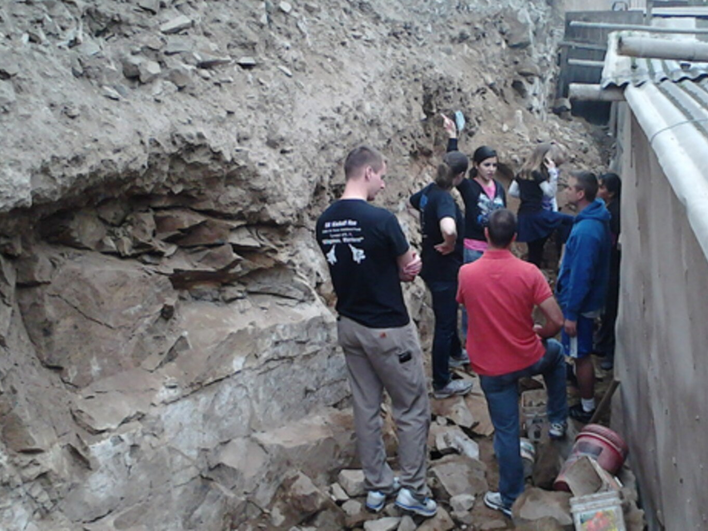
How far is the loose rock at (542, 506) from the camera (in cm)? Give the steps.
Edge pixels: (512, 508), (570, 508)
Real size ≈ 32.5 cm
Apparent size = 570 - 512 = 58 px
Focal length ≈ 730 px
Depth = focal length * real size / apparent size = 730 * 32.5 / 58 = 409.1 cm
